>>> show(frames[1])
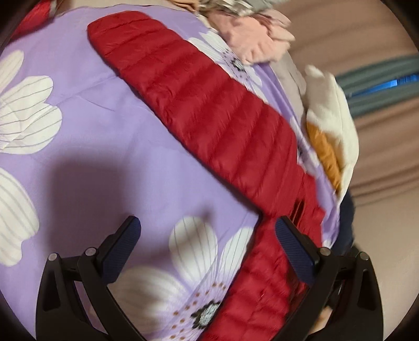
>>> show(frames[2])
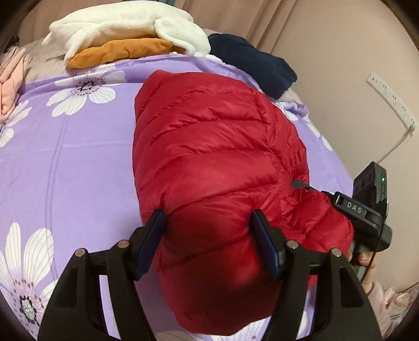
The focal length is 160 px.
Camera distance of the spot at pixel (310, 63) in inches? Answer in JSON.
{"value_in": 32.3}
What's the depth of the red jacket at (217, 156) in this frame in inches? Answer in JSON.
{"value_in": 4.4}
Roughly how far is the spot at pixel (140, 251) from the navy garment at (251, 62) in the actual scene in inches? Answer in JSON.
{"value_in": 22.1}
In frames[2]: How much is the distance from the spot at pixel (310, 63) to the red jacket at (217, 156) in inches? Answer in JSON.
{"value_in": 50.8}
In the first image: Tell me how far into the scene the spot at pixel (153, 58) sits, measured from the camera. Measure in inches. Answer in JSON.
{"value_in": 5.9}
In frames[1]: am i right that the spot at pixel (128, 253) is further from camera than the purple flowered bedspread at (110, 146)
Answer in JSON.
{"value": false}
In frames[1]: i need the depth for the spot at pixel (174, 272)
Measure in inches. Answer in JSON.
{"value_in": 5.1}
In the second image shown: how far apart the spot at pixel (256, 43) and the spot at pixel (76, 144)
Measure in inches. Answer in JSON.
{"value_in": 59.1}
